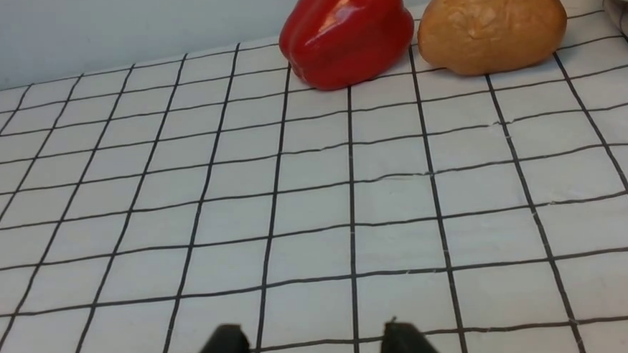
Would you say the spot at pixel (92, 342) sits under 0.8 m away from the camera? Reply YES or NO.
YES

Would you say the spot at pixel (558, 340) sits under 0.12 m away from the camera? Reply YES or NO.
NO

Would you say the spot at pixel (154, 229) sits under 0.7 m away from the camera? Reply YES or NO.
YES

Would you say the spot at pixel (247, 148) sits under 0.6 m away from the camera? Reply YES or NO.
YES

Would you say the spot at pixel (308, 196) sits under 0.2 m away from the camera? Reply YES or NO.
NO

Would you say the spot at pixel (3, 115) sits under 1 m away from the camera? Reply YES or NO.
YES

